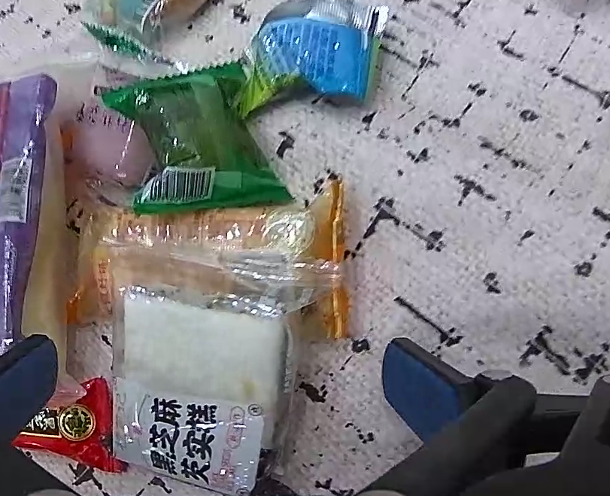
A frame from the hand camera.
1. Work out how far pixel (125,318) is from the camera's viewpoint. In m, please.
I'd estimate 0.155 m.
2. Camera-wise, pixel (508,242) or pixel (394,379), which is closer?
The closer one is pixel (394,379).
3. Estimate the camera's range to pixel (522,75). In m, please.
About 0.180 m.
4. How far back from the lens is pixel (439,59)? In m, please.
Somewhere near 0.190 m.
